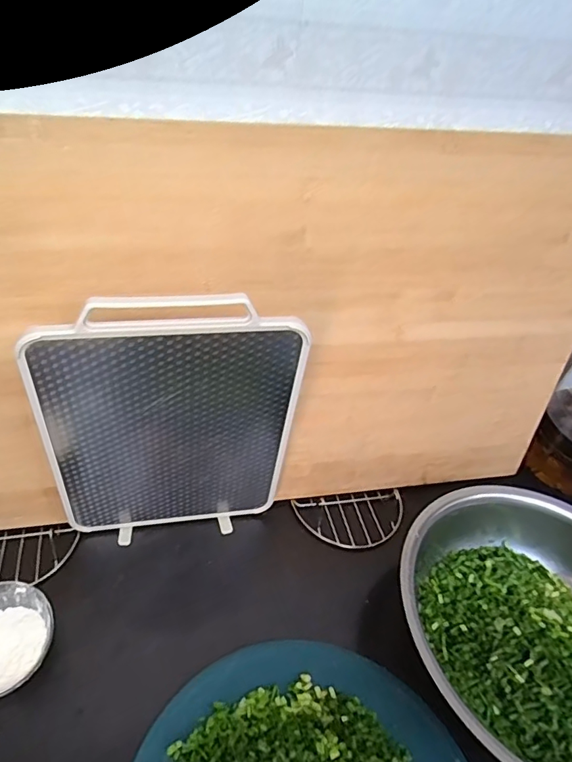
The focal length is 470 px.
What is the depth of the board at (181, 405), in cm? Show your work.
Endpoints: (16, 357), (308, 357)
Physical size: about 34.9 cm
Size in pixels = 308 - 16 = 292 px
Distance = focal length * physical size / size in pixels = 470 * 34.9 / 292 = 56.2 cm
